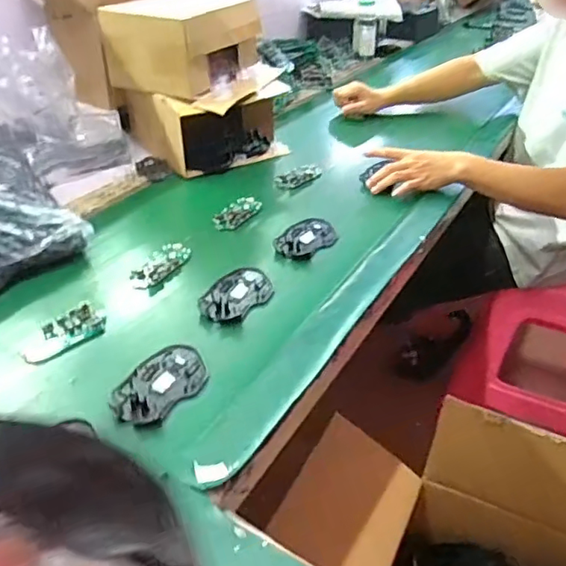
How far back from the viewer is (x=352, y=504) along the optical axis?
33.21 inches

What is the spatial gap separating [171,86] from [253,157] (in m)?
0.20

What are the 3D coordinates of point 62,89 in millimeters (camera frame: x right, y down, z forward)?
(-359, -315, 923)

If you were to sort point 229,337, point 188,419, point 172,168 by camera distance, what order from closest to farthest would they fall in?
point 188,419, point 229,337, point 172,168

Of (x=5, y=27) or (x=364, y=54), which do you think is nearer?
(x=5, y=27)

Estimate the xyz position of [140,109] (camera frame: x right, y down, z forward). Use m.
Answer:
(-0.270, -0.329, 1.066)

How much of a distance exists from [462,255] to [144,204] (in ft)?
2.66

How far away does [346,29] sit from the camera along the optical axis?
65.39 inches

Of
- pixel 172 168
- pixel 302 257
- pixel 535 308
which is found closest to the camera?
pixel 302 257

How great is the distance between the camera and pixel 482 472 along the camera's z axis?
84.0 centimetres

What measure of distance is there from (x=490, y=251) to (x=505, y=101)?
351 mm

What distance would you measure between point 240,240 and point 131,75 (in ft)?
1.20

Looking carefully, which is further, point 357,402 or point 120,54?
point 357,402

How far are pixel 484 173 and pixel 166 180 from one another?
1.794 ft

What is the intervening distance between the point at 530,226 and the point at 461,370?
49.8 centimetres

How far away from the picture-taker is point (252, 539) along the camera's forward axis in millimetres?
469

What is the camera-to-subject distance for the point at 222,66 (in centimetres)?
104.2

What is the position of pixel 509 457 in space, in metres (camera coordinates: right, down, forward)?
(0.326, 0.251, 0.800)

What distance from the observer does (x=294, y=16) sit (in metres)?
1.74

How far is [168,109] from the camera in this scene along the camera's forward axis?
93.8 cm

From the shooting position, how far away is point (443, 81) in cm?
137.0

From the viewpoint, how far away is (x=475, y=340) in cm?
145.2
